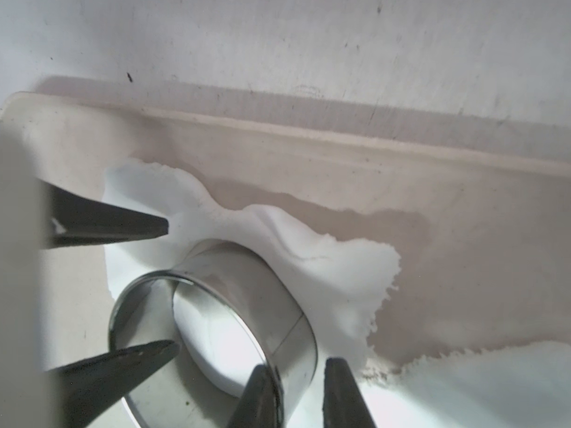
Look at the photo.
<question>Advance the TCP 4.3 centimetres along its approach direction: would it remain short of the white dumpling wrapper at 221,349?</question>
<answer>Nope.</answer>
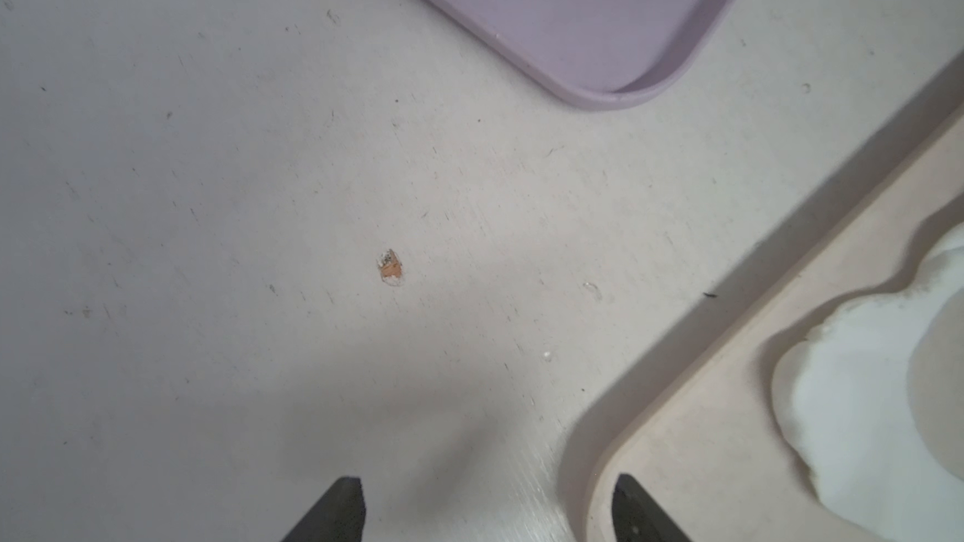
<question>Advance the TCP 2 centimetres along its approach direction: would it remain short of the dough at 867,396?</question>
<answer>Yep.</answer>
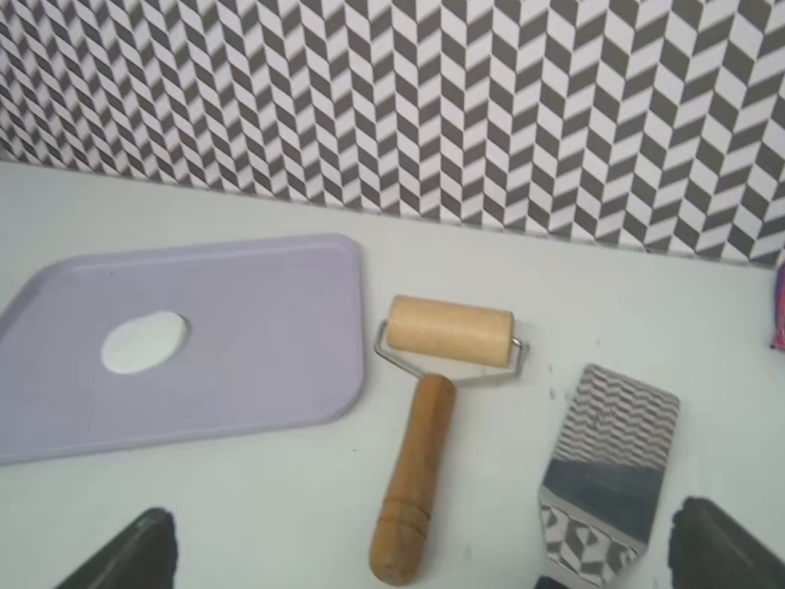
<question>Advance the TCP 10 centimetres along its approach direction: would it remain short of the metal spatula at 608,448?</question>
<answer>Yep.</answer>
